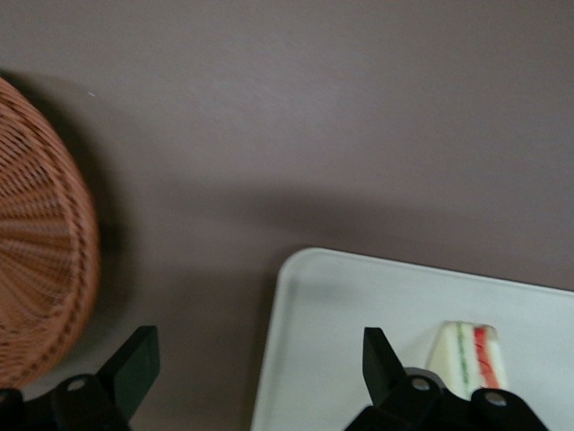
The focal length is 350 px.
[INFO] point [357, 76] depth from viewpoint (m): 0.287
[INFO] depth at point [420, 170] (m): 0.302
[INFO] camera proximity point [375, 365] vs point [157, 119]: point [375, 365]
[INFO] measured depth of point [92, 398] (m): 0.098
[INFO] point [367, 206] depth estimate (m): 0.309
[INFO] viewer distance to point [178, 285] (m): 0.326
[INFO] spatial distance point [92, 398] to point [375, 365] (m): 0.090
